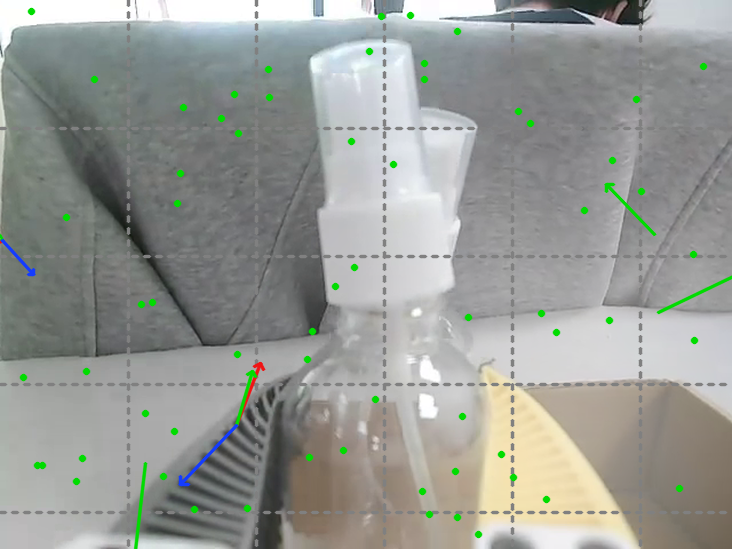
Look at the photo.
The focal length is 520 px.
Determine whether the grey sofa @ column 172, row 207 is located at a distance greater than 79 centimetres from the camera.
Nope.
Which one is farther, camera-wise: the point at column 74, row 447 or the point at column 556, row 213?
The point at column 556, row 213.
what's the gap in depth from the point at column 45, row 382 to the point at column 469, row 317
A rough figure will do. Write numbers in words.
Seven centimetres.
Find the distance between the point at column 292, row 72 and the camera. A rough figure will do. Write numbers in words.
Thirty-three centimetres.
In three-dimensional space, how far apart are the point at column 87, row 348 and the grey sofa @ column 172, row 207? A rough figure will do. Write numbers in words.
Fifteen centimetres.
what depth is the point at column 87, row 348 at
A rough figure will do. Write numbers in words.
Forty-two centimetres.
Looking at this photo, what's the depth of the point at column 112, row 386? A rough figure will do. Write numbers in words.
Thirty-eight centimetres.
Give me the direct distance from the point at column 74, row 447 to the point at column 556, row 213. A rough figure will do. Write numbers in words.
Thirty-eight centimetres.
